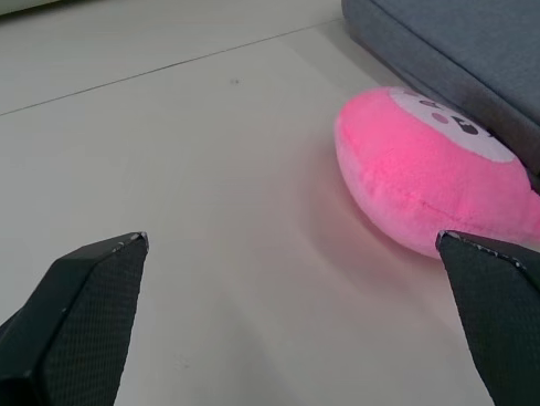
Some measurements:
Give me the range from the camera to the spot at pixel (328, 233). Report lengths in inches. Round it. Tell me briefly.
Maybe 8 inches.
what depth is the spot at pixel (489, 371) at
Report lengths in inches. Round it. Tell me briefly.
About 3 inches.
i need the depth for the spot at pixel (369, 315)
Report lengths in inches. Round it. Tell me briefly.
Somewhere near 7 inches.
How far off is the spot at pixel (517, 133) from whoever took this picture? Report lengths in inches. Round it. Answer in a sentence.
The depth is 9 inches.
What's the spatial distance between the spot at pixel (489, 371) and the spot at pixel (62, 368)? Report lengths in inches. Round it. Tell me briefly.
Roughly 3 inches.
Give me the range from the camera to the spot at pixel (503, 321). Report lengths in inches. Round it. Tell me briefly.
3 inches or so.
